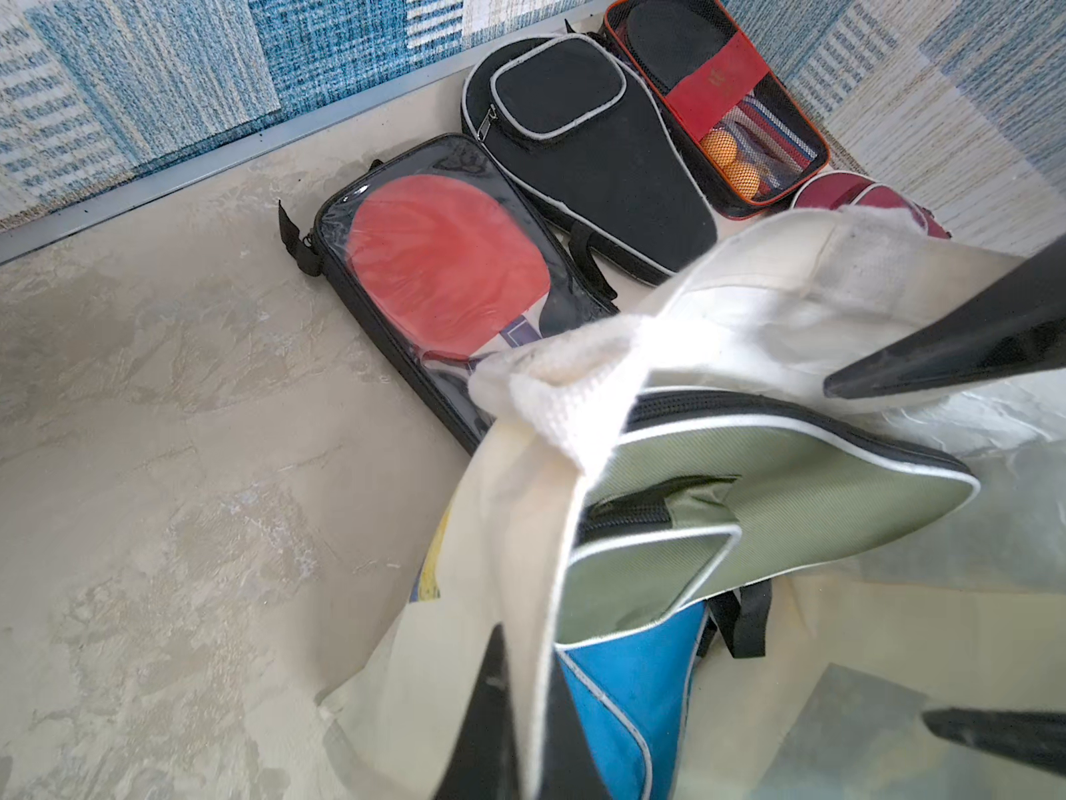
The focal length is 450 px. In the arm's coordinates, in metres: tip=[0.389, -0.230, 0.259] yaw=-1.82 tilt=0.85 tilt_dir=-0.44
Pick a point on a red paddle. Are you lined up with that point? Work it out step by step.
Red paddle: at (448, 265)
Spot straight below the gripper: (523, 641)
Offset right in the image ≈ -0.017 m
Offset up in the image ≈ 0.228 m
Image right, in the arm's axes = (cos(yaw), sin(yaw)) = (cos(-1.82), sin(-1.82)) = (-0.247, -0.969)
Image up, in the arm's axes = (-sin(yaw), cos(yaw)) = (0.969, -0.247)
Move = offset right × image right + offset up × image up = -0.017 × (-0.247, -0.969) + 0.228 × (0.969, -0.247) = (0.225, -0.040) m
Goal = tip + move = (0.389, -0.230) + (0.225, -0.040) = (0.614, -0.270) m
Length of the move = √(0.225² + (-0.040)²) = 0.229 m
Lined up (within 0.02 m)? 0.229 ≥ 0.02, so no
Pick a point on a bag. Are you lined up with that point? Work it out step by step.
Bag: at (559, 109)
Spot straight below the gripper: (523, 641)
Offset right in the image ≈ 0.076 m
Offset up in the image ≈ 0.386 m
Image right, in the arm's axes = (cos(yaw), sin(yaw)) = (cos(-1.82), sin(-1.82)) = (-0.247, -0.969)
Image up, in the arm's axes = (-sin(yaw), cos(yaw)) = (0.969, -0.247)
Move = offset right × image right + offset up × image up = 0.076 × (-0.247, -0.969) + 0.386 × (0.969, -0.247) = (0.355, -0.169) m
Goal = tip + move = (0.389, -0.230) + (0.355, -0.169) = (0.744, -0.399) m
Length of the move = √(0.355² + (-0.169)²) = 0.393 m
Lined up (within 0.02 m)? 0.393 ≥ 0.02, so no
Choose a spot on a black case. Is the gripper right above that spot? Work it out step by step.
Black case: at (581, 295)
Spot straight below the gripper: (523, 641)
Offset right in the image ≈ 0.098 m
Offset up in the image ≈ 0.220 m
Image right, in the arm's axes = (cos(yaw), sin(yaw)) = (cos(-1.82), sin(-1.82)) = (-0.247, -0.969)
Image up, in the arm's axes = (-sin(yaw), cos(yaw)) = (0.969, -0.247)
Move = offset right × image right + offset up × image up = 0.098 × (-0.247, -0.969) + 0.220 × (0.969, -0.247) = (0.189, -0.149) m
Goal = tip + move = (0.389, -0.230) + (0.189, -0.149) = (0.578, -0.379) m
Length of the move = √(0.189² + (-0.149)²) = 0.241 m
Lined up (within 0.02 m)? 0.241 ≥ 0.02, so no
